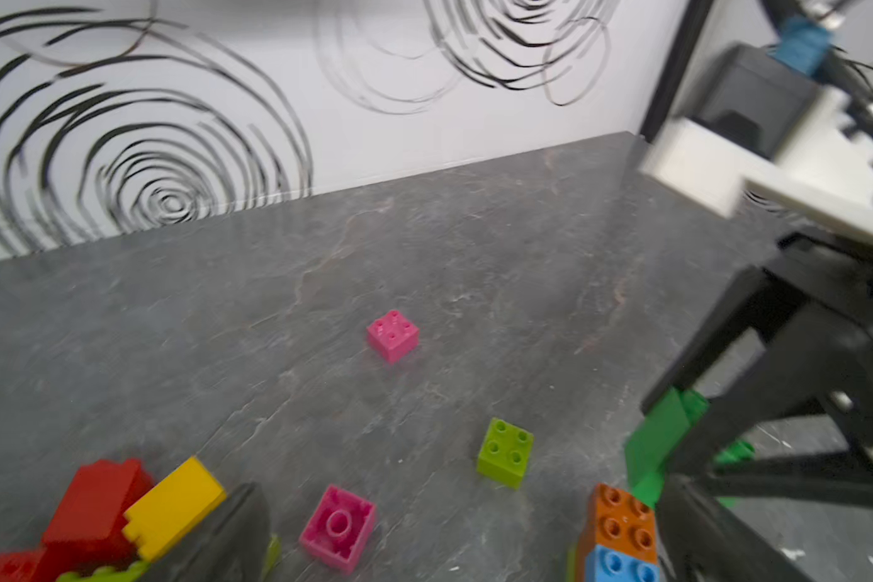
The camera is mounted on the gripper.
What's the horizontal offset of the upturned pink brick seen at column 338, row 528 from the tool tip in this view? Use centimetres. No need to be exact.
Left 7 centimetres.
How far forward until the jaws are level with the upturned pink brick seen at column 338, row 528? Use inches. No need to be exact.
4 inches.
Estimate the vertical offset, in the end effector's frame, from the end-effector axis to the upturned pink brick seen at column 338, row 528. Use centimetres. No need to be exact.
Down 16 centimetres.
